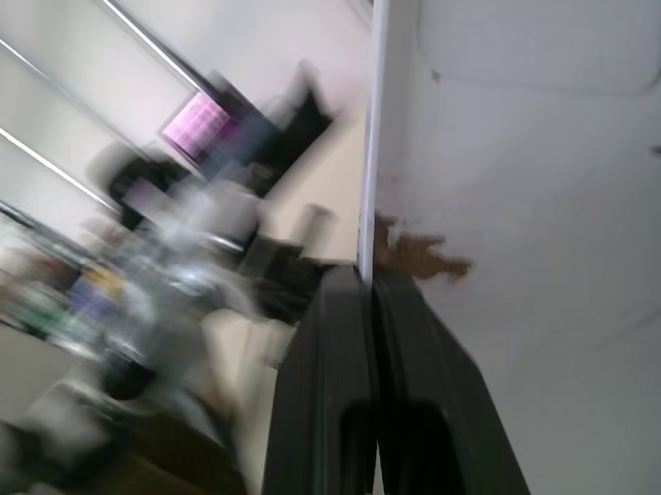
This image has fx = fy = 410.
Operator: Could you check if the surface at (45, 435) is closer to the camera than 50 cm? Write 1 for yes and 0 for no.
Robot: 1
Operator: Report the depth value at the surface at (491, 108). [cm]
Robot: The surface at (491, 108) sits about 12.3 cm away.
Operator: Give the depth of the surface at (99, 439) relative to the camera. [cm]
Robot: The depth is 31.2 cm.
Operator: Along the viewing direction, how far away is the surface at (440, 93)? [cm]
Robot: Around 12.2 cm.
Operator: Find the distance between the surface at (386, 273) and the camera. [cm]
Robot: The surface at (386, 273) sits about 8.4 cm away.
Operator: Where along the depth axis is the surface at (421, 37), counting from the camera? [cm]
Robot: Close to 12.2 cm.
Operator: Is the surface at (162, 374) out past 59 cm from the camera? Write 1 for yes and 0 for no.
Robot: 0
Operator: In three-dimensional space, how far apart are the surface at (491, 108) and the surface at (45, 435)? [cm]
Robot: They're about 37.0 cm apart.
